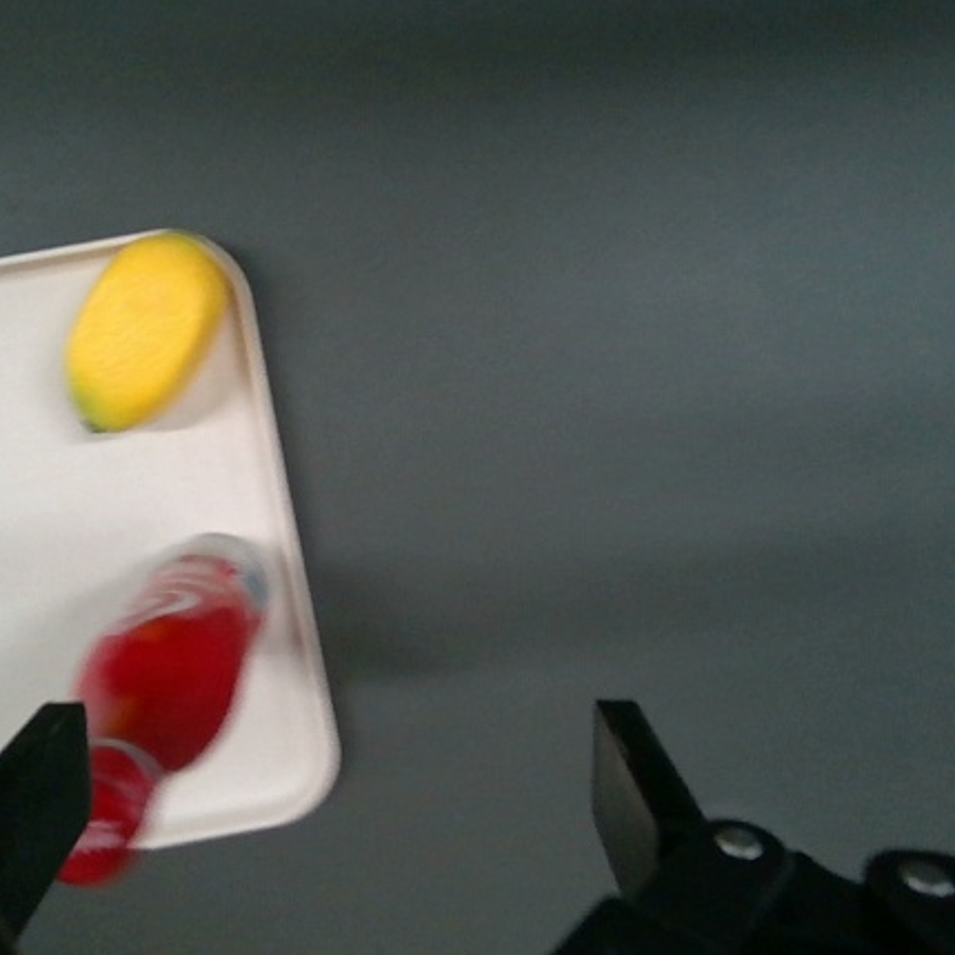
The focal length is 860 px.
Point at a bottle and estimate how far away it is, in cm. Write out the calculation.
Location: (161, 676)
Opposite edges: (84, 663), (205, 747)
Apparent span = sqrt((205 - 84)^2 + (747 - 663)^2) = 147 px
Real span: about 4.6 cm
Distance from the camera = focal length * real span / apparent span = 860 * 4.6 / 147 = 26.9 cm
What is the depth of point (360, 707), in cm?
39.5
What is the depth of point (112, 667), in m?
0.259
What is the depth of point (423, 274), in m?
0.383
